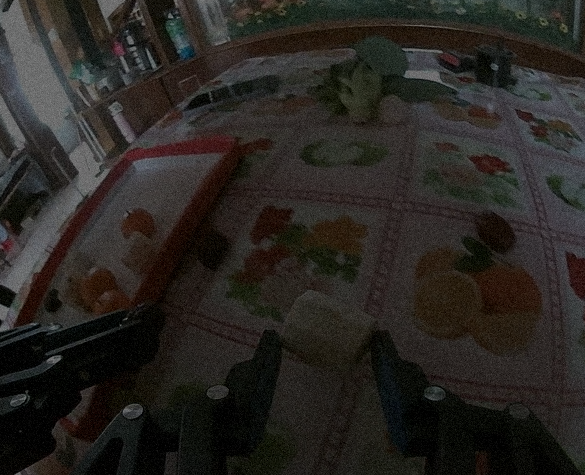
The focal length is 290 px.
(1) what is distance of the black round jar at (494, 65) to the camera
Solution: ~0.297 metres.
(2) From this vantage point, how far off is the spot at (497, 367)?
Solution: ~0.116 metres.
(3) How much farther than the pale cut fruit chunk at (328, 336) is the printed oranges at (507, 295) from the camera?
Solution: ~0.036 metres.
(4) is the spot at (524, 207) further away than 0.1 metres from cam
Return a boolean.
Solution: True
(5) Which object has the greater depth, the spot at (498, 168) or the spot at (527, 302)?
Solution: The spot at (498, 168).
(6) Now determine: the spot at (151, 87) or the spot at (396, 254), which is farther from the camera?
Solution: The spot at (151, 87).
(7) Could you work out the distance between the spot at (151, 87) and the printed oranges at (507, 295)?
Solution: ~1.629 metres.
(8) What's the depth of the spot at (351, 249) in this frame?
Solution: ~0.191 metres.
